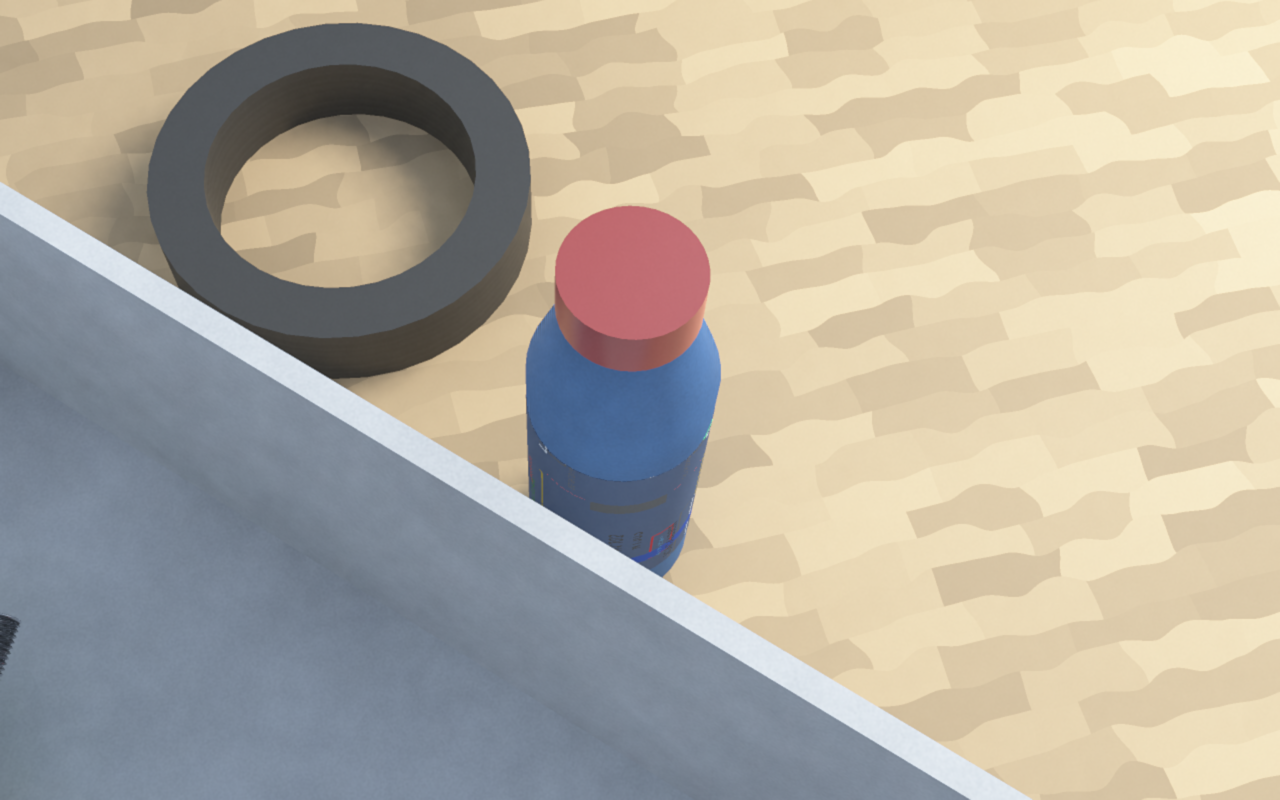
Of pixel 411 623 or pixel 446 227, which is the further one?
pixel 446 227

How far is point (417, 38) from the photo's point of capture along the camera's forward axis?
1.453 ft

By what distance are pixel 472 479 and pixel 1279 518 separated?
0.825 feet

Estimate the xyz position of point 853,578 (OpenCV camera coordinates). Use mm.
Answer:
(57, 48, 401)

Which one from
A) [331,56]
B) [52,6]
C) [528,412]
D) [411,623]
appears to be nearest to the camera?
[528,412]

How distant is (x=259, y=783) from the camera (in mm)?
365

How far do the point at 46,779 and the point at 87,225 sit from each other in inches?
6.38

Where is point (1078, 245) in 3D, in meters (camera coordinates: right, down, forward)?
(0.133, -0.047, 0.452)

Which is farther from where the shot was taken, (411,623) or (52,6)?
(52,6)

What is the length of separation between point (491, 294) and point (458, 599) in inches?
4.33

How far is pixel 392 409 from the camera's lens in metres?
0.415

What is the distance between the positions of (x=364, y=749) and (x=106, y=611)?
77 mm

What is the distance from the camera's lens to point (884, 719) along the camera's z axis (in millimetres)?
262

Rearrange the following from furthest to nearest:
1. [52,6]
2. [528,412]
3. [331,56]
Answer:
[52,6] > [331,56] > [528,412]

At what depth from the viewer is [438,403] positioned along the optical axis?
41.7cm

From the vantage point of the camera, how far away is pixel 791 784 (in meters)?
0.310

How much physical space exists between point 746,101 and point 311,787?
0.244 m

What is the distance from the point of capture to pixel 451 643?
0.380m

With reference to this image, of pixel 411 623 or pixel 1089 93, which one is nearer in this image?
pixel 411 623

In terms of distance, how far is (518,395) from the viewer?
419 mm

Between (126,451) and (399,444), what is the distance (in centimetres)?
15.4

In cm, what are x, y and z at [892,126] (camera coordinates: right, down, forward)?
(7.9, -8.6, 46.8)

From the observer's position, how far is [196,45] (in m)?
0.467
